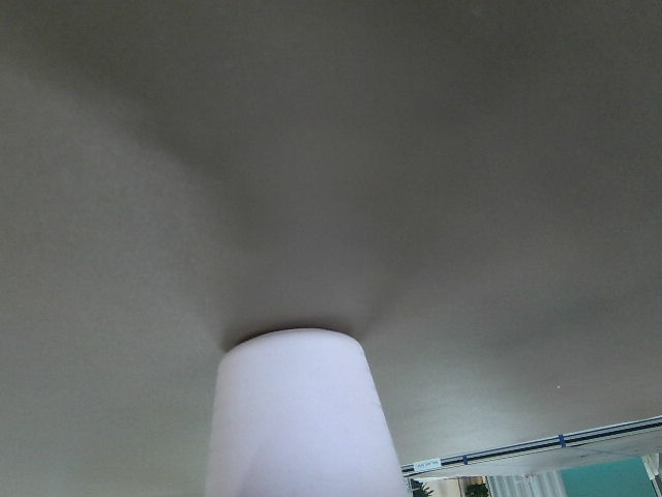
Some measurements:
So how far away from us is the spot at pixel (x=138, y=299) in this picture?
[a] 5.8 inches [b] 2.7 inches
[a]
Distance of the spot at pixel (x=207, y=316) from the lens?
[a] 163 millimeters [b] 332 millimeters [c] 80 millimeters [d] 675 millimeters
[a]
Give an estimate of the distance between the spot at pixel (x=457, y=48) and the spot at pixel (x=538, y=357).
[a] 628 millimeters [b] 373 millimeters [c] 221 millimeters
[c]
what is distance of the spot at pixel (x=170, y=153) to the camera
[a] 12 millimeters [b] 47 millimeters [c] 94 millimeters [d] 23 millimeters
[c]
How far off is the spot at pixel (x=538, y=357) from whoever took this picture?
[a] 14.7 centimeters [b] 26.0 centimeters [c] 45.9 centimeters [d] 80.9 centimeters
[b]
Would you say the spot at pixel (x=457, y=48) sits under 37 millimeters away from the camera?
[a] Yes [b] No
[b]
